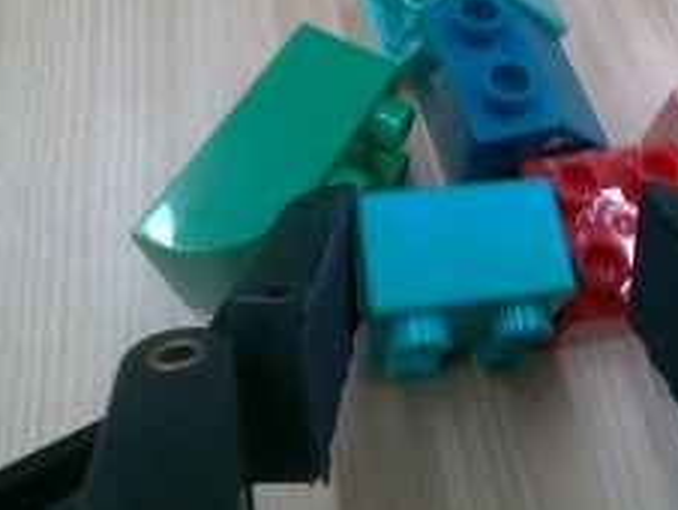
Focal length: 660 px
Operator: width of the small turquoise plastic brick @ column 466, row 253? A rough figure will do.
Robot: My estimate is 3 centimetres.
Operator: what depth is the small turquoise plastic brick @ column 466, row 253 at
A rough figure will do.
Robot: Roughly 10 centimetres from the viewpoint.
